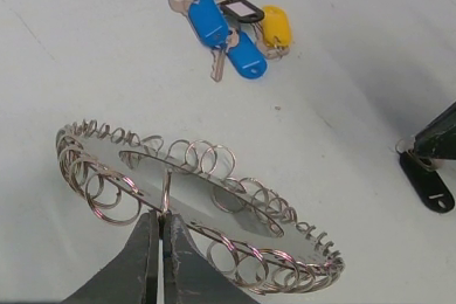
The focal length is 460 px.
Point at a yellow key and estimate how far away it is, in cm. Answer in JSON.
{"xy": [277, 34], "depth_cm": 35.0}
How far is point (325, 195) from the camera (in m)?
0.29
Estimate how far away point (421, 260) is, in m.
0.27
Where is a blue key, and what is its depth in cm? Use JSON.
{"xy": [205, 15], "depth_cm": 34.7}
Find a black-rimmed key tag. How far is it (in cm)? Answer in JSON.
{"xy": [236, 9], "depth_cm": 35.7}
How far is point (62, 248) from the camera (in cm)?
25.2
